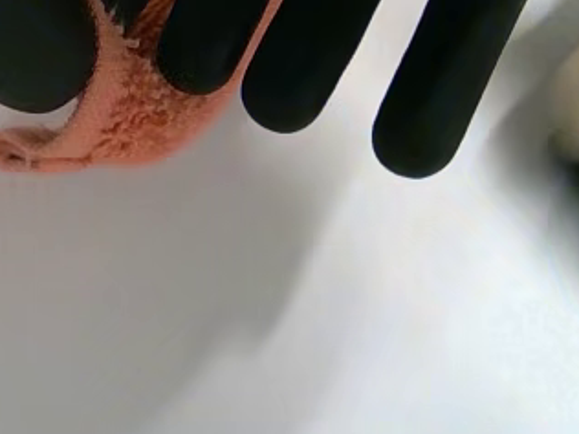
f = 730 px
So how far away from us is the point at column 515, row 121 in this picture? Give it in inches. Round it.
~12 inches

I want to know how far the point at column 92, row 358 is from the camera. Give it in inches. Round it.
~7 inches

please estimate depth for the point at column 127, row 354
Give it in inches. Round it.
~8 inches

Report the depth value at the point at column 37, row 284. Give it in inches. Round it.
~7 inches

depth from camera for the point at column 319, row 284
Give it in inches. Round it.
~9 inches

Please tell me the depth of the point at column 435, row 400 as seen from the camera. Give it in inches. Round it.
~9 inches

